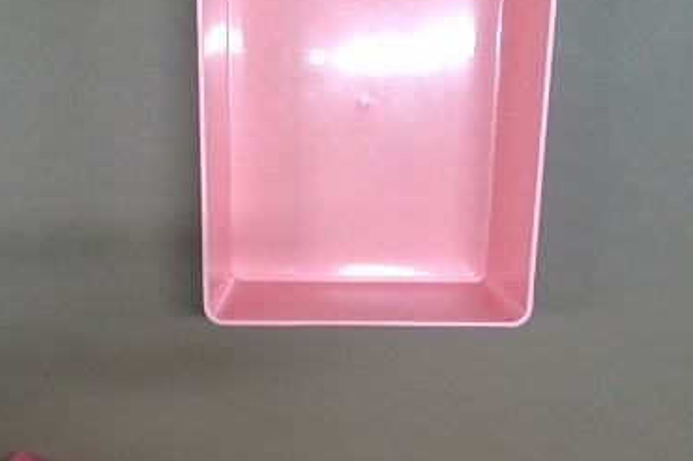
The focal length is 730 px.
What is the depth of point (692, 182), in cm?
60.9
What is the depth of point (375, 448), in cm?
67.2
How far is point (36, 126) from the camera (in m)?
0.604
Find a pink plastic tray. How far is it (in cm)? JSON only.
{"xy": [210, 118], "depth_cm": 52.5}
